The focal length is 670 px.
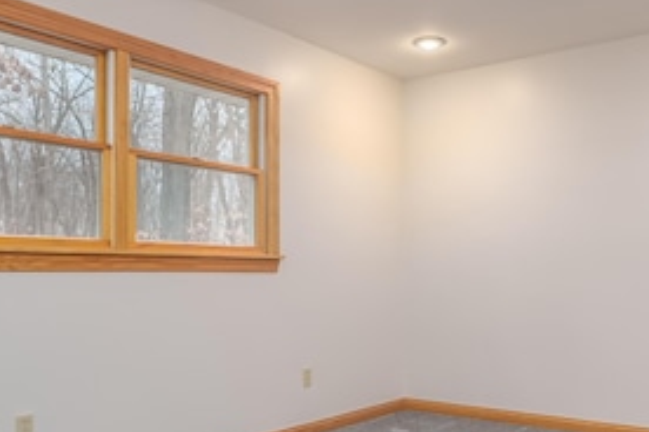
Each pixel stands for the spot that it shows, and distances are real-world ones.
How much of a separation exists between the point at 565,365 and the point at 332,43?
2462 mm

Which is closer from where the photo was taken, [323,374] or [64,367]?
[64,367]

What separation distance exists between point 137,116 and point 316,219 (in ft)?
4.16

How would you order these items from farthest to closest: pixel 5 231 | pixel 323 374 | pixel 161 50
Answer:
pixel 323 374 → pixel 161 50 → pixel 5 231

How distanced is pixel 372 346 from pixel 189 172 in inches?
70.0

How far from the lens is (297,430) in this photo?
13.0ft

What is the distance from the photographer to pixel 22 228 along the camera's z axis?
3.00 meters

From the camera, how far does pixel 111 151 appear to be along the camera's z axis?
3.30m

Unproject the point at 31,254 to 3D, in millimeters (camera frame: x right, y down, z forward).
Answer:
(-1194, 175, 2939)

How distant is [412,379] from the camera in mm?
4763

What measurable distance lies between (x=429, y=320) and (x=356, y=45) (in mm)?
1922

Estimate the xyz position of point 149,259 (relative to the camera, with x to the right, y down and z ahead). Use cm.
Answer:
(-83, 22, 336)

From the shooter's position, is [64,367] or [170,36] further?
[170,36]

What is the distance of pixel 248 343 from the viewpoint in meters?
3.78

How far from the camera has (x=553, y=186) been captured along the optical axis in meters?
4.17

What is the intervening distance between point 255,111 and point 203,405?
167cm

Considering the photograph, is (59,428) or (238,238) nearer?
(59,428)

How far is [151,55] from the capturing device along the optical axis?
3.46 metres

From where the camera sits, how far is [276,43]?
4.08 meters

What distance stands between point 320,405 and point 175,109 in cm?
195

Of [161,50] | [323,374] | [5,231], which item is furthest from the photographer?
[323,374]

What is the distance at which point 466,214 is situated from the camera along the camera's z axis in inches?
180

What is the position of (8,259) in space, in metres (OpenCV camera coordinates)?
(-1.26, 0.19, 2.87)
